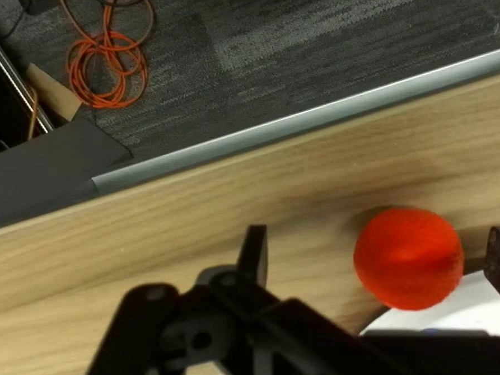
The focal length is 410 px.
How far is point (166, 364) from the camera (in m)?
0.099
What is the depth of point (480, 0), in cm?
117.2
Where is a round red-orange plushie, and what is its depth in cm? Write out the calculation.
Position in the image: (407, 252)
Opposite edges: (354, 254), (463, 264)
Apparent span = sqrt((463 - 354)^2 + (264 - 254)^2) = 109 px
Real span ≈ 4.4 cm
Distance from the camera = focal length * real span / apparent span = 410 * 4.4 / 109 = 16.6 cm
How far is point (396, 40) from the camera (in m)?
1.234
